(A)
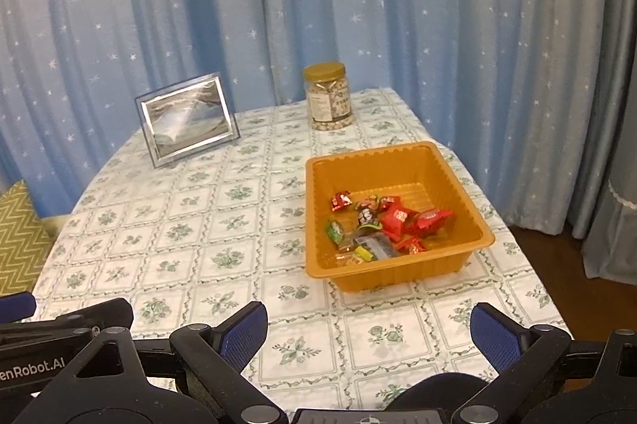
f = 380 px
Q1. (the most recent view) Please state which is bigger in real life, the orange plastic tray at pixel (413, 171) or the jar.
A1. The orange plastic tray

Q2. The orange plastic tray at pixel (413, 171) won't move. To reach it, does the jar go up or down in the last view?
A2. Down

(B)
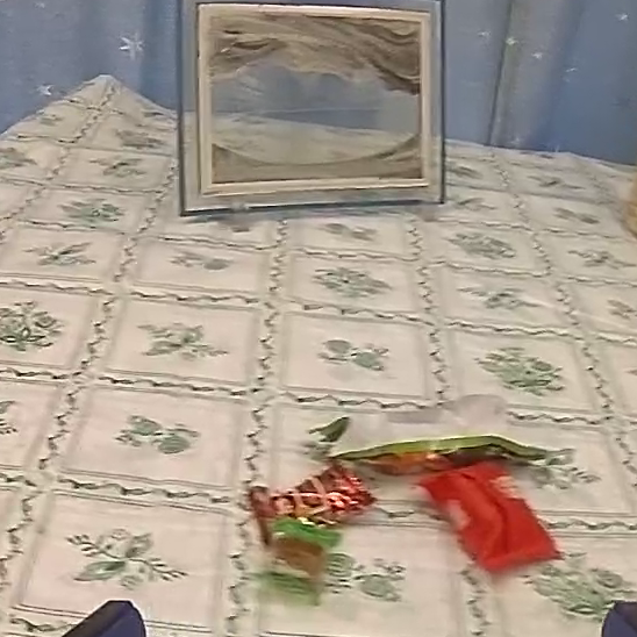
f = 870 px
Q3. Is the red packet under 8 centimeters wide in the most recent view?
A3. Yes

